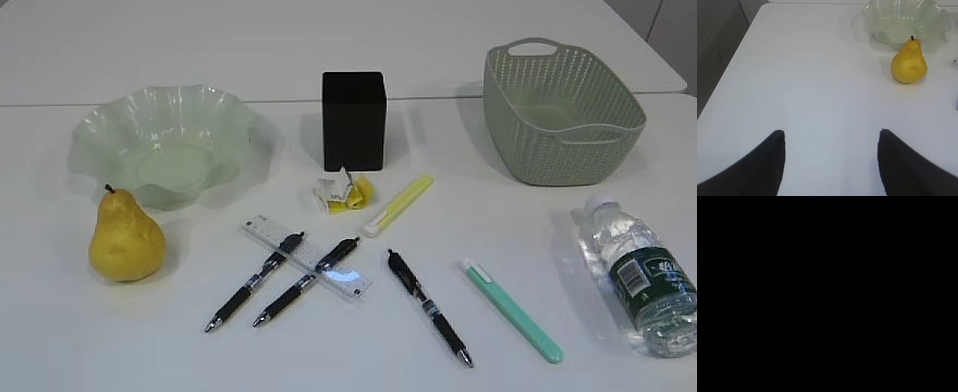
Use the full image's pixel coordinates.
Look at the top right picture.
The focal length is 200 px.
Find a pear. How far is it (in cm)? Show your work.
Position in the image: (909, 63)
Endpoints: (898, 52), (925, 75)
Size in pixels = sqrt((925 - 898)^2 + (75 - 52)^2) = 35 px
Physical size ≈ 7.0 cm
Depth = focal length * physical size / size in pixels = 200 * 7.0 / 35 = 40.0 cm
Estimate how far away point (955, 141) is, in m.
0.35
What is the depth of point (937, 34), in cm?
49.3
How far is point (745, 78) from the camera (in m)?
0.46
